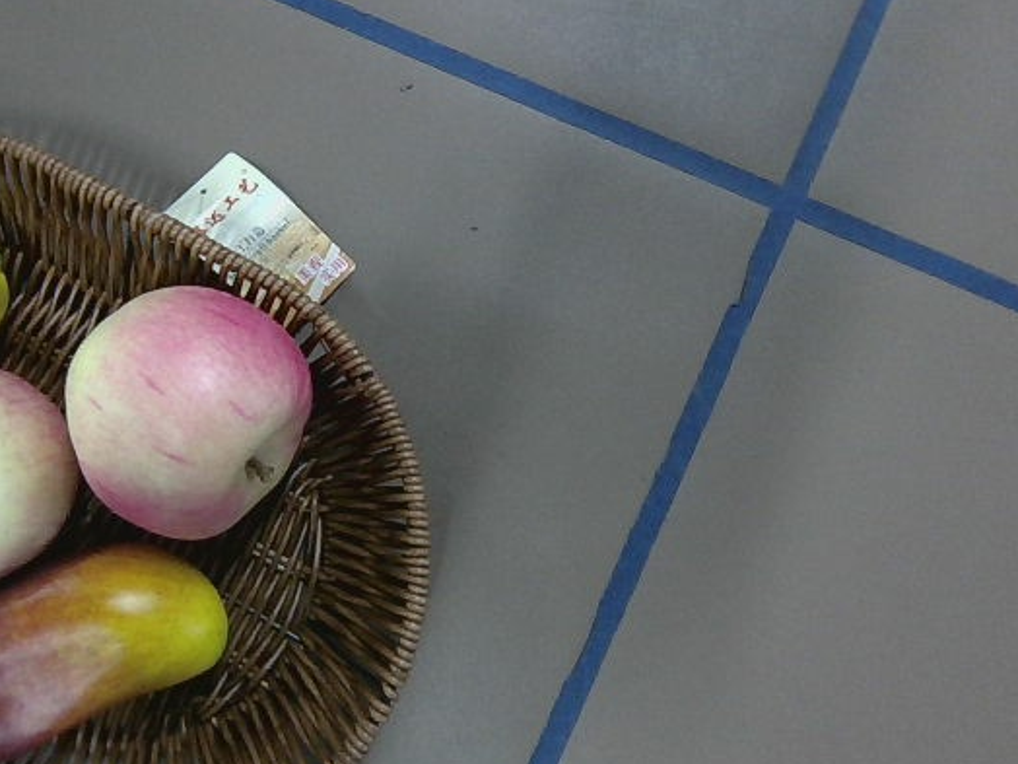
Q1. If you faced the camera, which of your ears, right or left, would be farther from the paper tag seen at <234, 203>?
A1. Left

Q2. To drag the apple seen at <191, 387> toward the middle of the image, which side of it do you hold, left or right?
A2. Right

